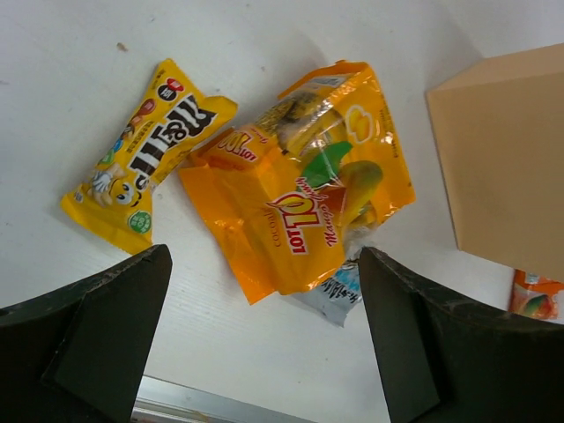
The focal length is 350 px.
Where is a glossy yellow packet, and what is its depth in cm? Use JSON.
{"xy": [280, 185], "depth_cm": 23.6}
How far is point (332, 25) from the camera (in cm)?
30.3
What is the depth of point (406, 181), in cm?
29.2
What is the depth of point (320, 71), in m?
0.285
